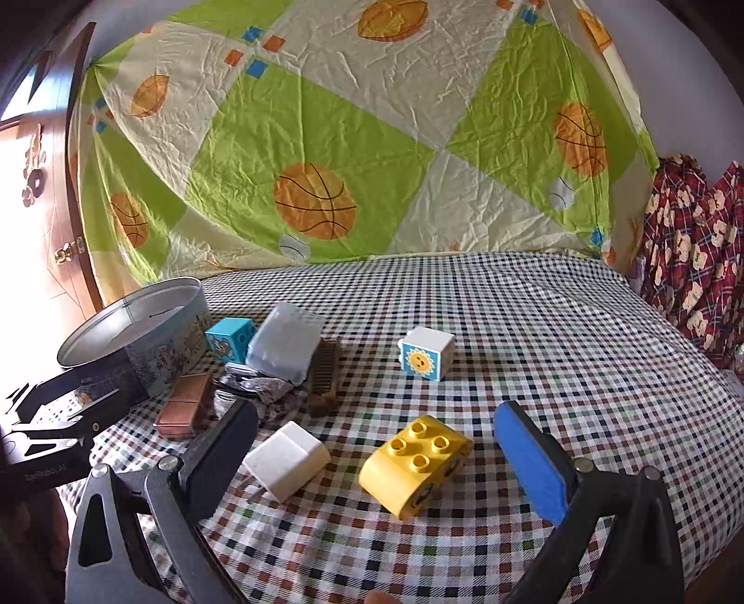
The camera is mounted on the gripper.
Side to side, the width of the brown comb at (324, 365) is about 0.027 meters.
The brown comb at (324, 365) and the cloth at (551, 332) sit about 0.250 meters from each other.
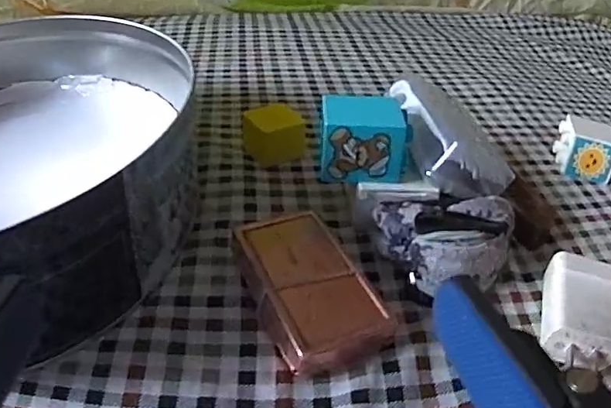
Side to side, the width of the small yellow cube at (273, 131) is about 0.038 meters.
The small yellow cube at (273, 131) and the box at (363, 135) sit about 0.070 meters from each other.
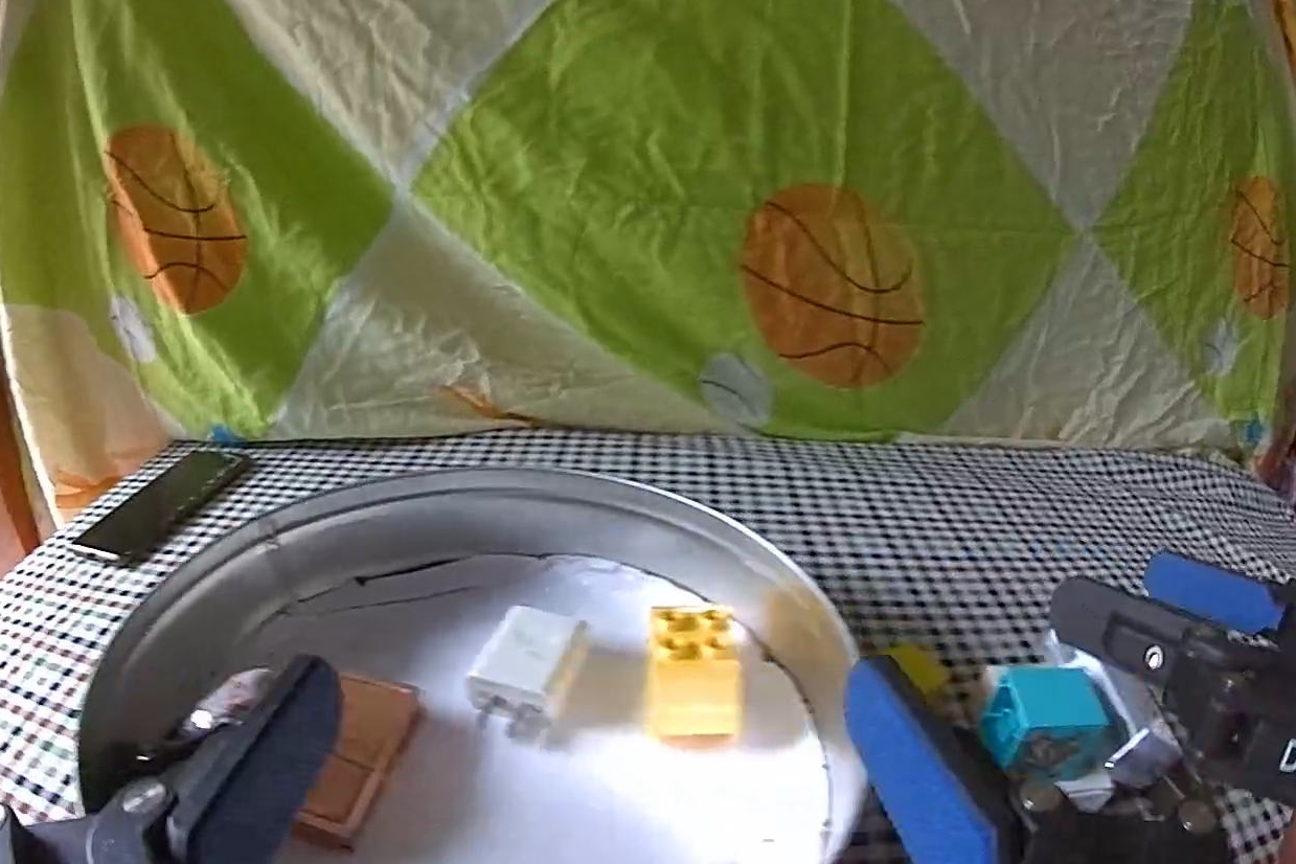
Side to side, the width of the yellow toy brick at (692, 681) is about 0.034 meters.
